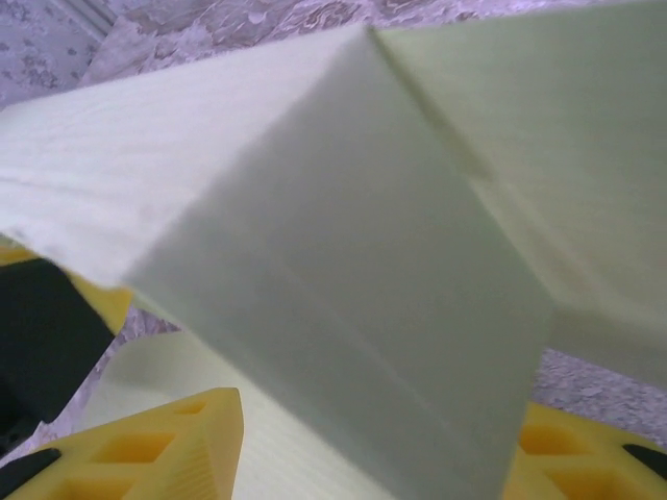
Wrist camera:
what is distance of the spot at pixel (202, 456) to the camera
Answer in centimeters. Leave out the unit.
7.0
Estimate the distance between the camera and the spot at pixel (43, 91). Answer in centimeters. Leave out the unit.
58.7
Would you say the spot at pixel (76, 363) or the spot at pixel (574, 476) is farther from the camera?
spot at pixel (76, 363)
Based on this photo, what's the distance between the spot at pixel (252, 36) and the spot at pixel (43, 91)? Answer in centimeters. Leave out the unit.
41.6
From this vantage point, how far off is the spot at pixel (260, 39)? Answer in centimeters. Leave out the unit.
35.8
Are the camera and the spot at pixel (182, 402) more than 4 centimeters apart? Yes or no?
yes
